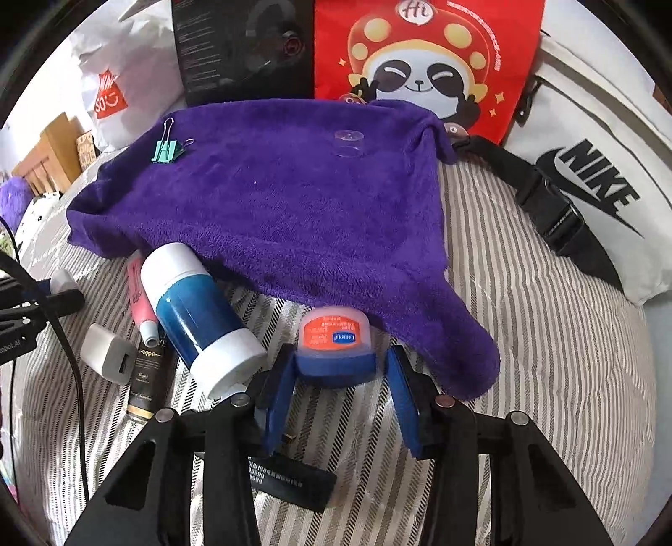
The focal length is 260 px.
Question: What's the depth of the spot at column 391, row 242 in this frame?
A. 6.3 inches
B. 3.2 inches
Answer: A

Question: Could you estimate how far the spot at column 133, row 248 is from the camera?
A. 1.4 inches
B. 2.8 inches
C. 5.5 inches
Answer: C

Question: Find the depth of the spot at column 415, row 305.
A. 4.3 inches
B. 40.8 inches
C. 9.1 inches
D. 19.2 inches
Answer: A

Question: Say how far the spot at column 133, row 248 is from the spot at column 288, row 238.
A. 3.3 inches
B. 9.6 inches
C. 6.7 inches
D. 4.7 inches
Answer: D

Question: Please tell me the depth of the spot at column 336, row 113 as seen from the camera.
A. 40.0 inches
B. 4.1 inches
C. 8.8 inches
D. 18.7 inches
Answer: C

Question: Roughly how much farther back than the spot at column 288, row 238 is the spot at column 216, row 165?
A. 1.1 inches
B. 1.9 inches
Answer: B

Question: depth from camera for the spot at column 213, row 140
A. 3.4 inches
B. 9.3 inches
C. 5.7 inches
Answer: B

